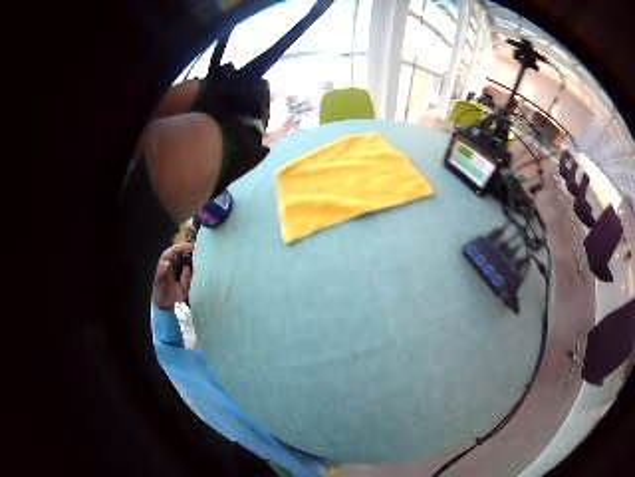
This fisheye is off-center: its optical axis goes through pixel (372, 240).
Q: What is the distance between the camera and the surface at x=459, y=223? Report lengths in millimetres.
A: 243 millimetres
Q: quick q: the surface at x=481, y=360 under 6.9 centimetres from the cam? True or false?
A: false
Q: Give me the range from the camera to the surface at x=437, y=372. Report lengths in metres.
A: 0.131 metres
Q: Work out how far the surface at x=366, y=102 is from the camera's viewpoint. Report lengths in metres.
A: 0.860 metres
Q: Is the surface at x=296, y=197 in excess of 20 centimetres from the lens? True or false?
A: true
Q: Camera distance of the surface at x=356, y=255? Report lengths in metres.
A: 0.218 metres
